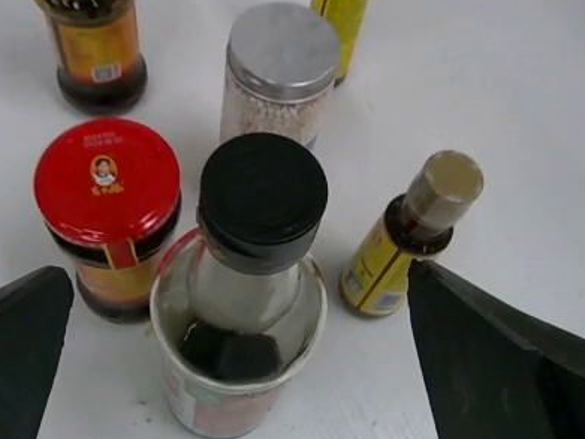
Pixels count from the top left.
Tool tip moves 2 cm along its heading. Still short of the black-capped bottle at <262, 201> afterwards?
No

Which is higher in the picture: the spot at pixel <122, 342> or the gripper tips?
The gripper tips

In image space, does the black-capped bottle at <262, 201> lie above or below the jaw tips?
Above

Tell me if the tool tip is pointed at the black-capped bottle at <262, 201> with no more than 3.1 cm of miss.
Yes

